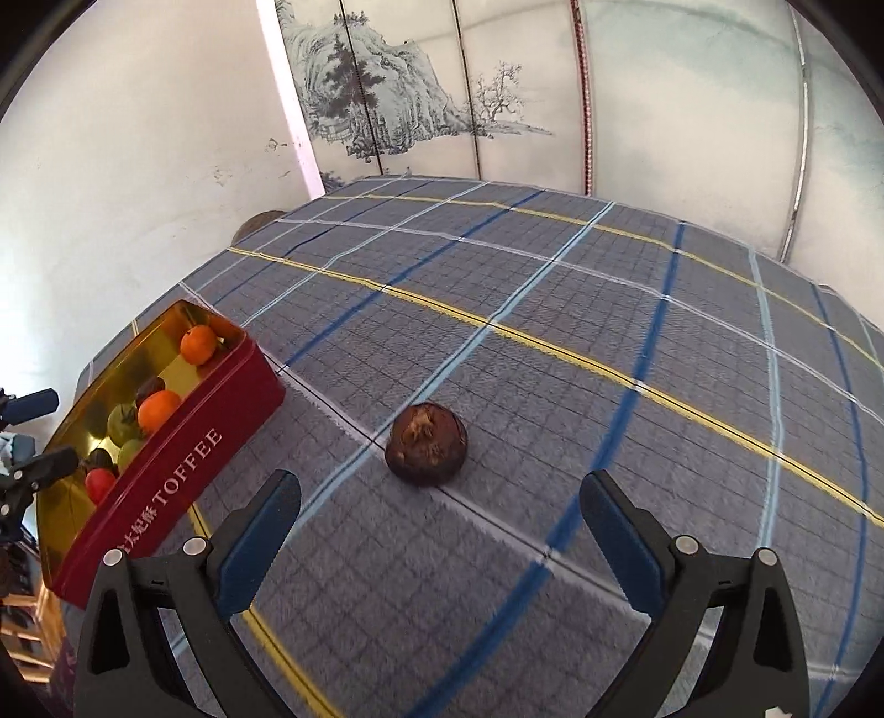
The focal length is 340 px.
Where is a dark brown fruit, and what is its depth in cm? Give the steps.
Pixel: (425, 452)
Edge pixels: (414, 485), (440, 406)
Span in pixels = sqrt((440 - 414)^2 + (485 - 406)^2) = 83 px
Physical span ≈ 3.7 cm
Distance from the camera = focal length * physical span / span in pixels = 340 * 3.7 / 83 = 15.2 cm
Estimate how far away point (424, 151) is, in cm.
107.6
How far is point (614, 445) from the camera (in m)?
0.149
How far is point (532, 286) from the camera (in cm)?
25.3
